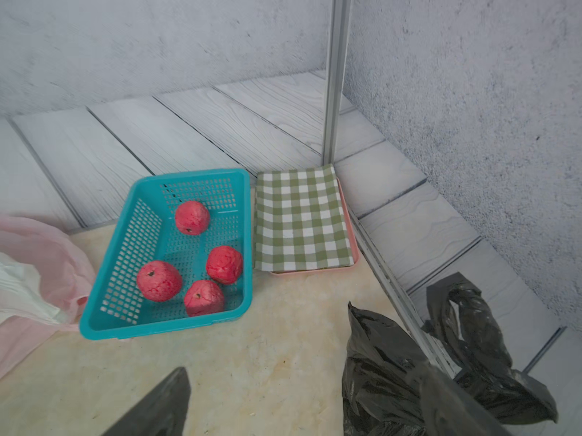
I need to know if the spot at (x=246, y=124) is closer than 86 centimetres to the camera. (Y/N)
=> Y.
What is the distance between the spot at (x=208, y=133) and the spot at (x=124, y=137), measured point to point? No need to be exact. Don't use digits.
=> Seventeen centimetres.
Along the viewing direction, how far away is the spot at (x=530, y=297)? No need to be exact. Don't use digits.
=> Thirty centimetres.
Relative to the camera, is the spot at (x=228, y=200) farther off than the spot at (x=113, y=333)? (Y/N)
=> Y.
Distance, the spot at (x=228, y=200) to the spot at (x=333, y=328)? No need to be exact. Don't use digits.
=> Thirty-seven centimetres.
